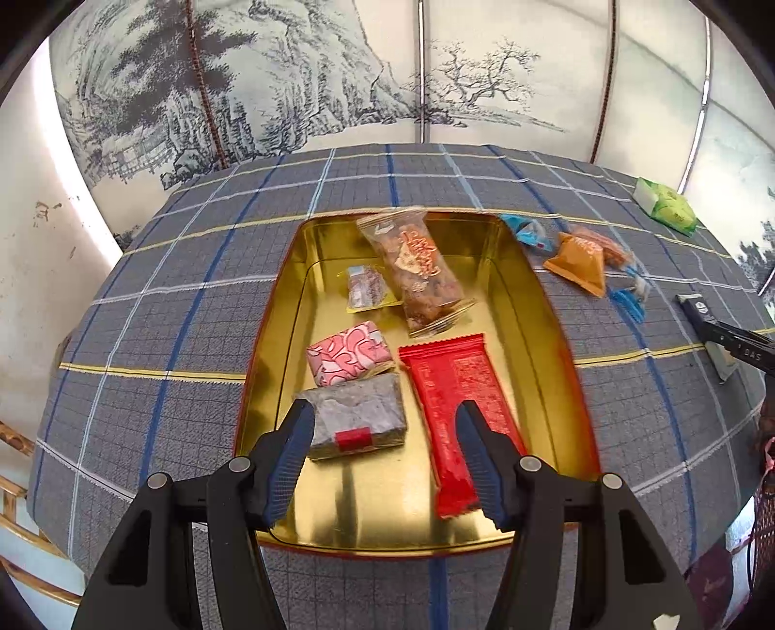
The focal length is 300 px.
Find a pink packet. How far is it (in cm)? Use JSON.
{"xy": [353, 353], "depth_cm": 17.7}
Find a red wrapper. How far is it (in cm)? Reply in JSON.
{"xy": [450, 372], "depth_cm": 18.0}
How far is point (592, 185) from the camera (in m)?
0.414
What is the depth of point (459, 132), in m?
0.586
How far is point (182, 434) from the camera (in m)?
0.170
